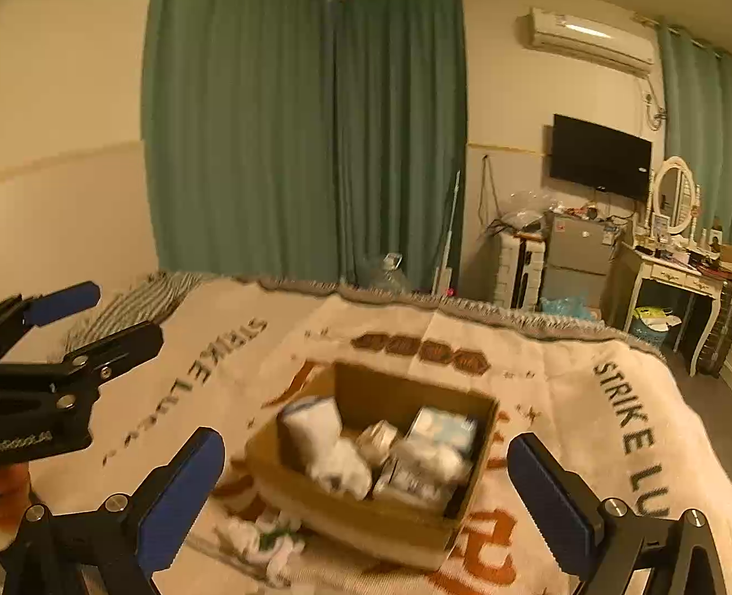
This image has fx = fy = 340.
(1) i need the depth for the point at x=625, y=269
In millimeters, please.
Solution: Approx. 1665 millimeters.
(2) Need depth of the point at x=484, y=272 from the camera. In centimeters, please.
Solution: Approx. 223.6 centimeters.
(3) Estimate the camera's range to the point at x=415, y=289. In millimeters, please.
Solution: Approx. 2483 millimeters.
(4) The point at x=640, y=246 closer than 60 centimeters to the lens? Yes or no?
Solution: No.
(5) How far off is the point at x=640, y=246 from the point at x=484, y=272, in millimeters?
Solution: Approx. 1102 millimeters.
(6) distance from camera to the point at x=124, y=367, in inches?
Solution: Approx. 4.8 inches.
